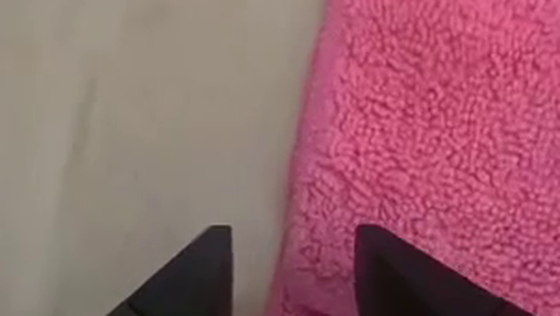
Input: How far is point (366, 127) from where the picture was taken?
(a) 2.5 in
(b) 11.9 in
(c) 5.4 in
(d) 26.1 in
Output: c
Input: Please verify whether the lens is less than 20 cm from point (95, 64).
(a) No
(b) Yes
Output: b
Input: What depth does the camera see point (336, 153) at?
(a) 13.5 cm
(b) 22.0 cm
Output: a
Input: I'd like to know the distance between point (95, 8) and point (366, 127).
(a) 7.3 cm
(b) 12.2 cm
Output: a
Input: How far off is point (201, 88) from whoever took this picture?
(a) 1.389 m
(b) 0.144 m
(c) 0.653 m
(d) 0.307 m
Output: b
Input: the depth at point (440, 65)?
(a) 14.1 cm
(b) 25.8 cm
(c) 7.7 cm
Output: a
